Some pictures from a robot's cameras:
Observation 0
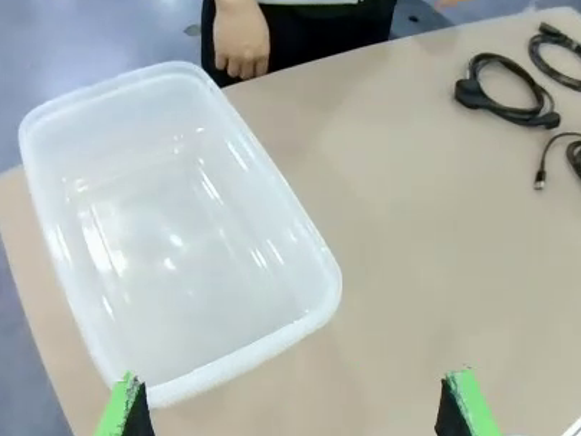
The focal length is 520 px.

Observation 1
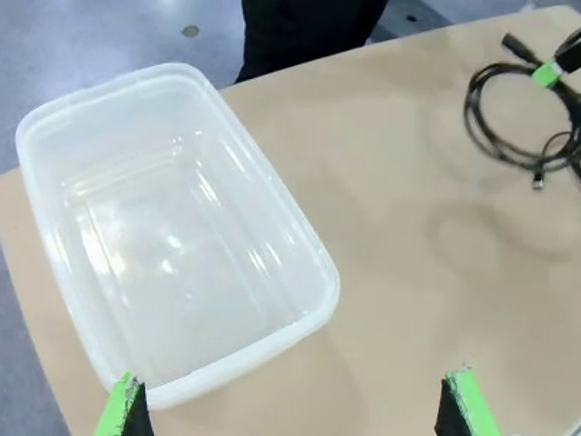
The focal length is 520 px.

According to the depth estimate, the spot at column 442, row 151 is 68.1 centimeters from the camera.
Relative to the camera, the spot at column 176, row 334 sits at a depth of 49.0 centimeters.
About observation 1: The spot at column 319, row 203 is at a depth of 60.8 centimeters.
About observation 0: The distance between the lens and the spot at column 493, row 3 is 251.7 centimeters.
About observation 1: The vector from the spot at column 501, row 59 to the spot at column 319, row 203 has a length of 47.6 centimeters.
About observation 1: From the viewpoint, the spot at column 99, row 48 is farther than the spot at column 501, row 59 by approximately 122.4 centimeters.
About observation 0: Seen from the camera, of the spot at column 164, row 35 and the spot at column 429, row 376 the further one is the spot at column 164, row 35.
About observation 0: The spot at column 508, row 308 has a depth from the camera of 56.0 centimeters.
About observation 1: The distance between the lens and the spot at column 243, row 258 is 54.7 centimeters.
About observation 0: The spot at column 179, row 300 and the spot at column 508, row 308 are 36.7 centimeters apart.
